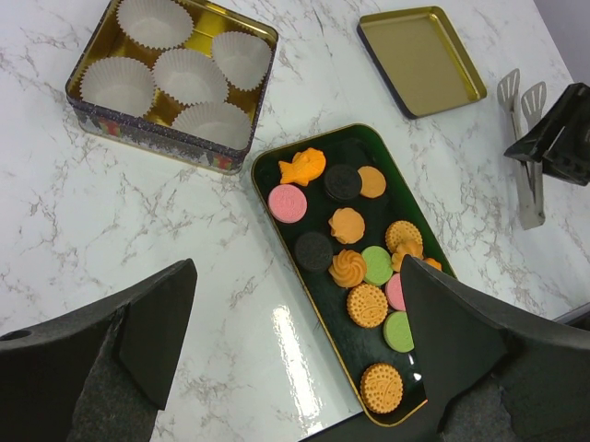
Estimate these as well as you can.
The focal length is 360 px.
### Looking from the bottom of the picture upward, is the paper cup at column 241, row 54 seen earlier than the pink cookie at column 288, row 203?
no

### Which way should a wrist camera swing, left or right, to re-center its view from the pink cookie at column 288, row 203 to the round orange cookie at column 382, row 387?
right

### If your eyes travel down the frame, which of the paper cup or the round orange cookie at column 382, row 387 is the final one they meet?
the round orange cookie

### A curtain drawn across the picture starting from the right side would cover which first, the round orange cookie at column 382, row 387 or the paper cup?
the round orange cookie

